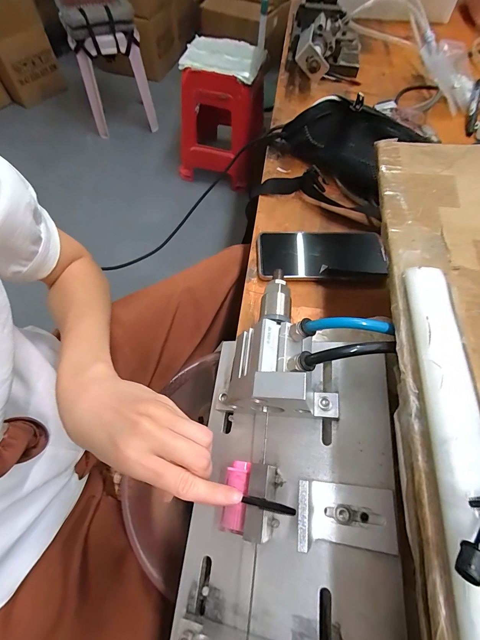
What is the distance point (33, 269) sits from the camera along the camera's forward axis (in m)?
0.304

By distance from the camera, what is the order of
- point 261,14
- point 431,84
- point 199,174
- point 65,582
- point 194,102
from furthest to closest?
point 261,14
point 199,174
point 194,102
point 431,84
point 65,582

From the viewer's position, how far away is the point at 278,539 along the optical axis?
0.227 m

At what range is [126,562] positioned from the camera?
383 millimetres

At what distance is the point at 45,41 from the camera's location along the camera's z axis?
188.4 cm

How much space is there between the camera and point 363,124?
0.420 meters

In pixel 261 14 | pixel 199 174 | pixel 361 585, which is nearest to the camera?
pixel 361 585

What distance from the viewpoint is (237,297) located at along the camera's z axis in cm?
50.2

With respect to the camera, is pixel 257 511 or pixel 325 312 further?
pixel 325 312

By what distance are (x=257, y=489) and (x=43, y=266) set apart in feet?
0.974

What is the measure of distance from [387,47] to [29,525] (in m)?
1.082

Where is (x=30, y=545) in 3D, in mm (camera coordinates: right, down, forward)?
(-225, 241, 319)

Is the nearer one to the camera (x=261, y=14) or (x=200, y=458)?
(x=200, y=458)

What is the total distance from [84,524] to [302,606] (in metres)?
0.310

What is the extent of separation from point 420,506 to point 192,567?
182 millimetres

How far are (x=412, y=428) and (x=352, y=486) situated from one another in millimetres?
86

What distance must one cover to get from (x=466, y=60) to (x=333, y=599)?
3.390ft

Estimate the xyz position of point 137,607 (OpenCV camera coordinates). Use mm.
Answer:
(-122, 341, 354)

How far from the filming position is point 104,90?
1874mm

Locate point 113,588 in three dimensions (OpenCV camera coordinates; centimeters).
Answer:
(-15.1, 32.2, 35.7)

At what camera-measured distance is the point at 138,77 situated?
1679 millimetres

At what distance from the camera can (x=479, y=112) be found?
0.539 meters

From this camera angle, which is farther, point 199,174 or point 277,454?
point 199,174
